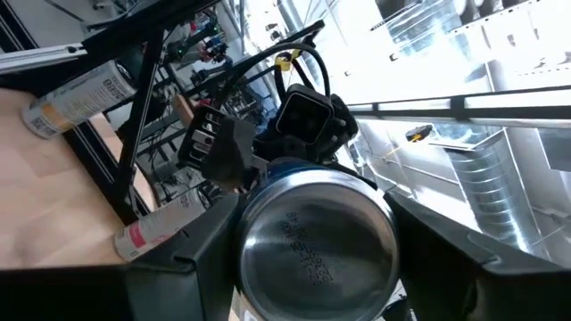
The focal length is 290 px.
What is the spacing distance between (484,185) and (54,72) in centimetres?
309.4

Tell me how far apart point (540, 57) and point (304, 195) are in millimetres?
2297

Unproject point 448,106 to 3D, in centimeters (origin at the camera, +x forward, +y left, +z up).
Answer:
(200.0, -115.1, 36.2)

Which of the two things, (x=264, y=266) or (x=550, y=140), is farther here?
(x=550, y=140)

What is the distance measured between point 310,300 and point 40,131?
491 mm

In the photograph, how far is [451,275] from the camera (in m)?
0.070

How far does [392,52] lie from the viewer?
3076 mm

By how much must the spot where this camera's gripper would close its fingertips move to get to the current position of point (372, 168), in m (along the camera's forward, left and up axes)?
(5.298, -1.666, -0.173)

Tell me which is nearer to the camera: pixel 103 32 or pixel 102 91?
pixel 102 91

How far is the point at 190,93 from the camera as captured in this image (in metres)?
1.818

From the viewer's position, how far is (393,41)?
113.83 inches

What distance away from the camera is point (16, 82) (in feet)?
1.417

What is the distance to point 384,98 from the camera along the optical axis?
376.7 centimetres

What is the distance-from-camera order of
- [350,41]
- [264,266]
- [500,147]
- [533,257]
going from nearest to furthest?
[533,257]
[264,266]
[500,147]
[350,41]

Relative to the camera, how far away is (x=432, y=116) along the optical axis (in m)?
2.202

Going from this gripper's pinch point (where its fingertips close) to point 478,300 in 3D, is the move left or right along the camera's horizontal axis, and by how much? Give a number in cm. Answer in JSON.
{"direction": "right", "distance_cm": 3.1}

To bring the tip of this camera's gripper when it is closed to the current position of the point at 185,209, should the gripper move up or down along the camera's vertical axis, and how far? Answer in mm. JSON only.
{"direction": "down", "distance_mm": 61}

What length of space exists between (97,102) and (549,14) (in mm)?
2127

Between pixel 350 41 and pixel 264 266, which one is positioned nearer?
pixel 264 266

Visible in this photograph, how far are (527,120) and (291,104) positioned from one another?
179.8cm

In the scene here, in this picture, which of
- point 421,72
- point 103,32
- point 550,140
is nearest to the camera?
point 103,32

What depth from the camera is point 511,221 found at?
8.702 feet

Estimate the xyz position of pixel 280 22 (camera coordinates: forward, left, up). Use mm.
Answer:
(4172, 29, 1964)

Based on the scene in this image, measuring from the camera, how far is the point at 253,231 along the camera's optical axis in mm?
84

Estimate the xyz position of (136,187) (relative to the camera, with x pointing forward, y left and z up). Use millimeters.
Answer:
(606, 306, -61)

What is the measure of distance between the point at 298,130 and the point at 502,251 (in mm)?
229

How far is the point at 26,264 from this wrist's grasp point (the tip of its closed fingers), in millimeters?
358
